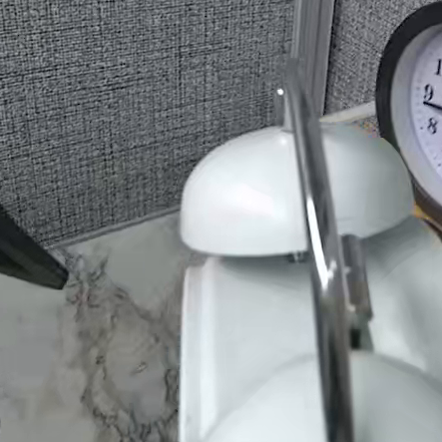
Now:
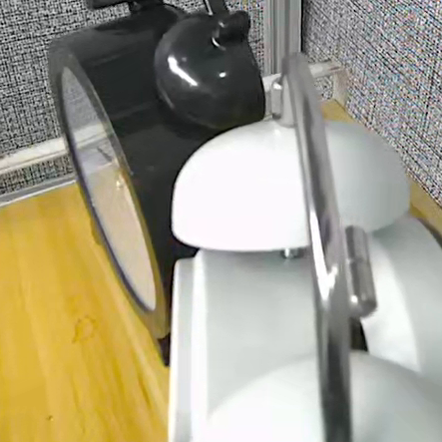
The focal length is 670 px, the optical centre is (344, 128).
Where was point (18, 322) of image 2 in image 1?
hidden
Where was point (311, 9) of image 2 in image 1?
[336, 67]
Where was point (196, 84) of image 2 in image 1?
out of view
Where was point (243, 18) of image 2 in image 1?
out of view
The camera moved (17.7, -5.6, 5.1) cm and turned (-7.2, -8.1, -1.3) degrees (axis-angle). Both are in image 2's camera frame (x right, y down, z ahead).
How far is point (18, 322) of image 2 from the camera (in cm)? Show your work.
In image 1: hidden, so can't triangulate
Depth by eye ≈ 25.8 cm
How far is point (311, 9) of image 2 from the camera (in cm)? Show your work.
In image 1: (336, 67)
Lens distortion: small, but non-square pixels can throw off triangulation
Depth by eye ≈ 92.5 cm
